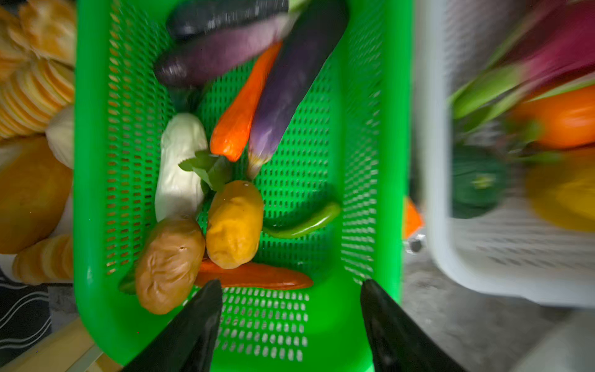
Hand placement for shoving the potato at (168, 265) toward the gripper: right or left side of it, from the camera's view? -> left
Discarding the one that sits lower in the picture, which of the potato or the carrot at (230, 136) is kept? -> the carrot
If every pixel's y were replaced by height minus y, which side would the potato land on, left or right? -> left
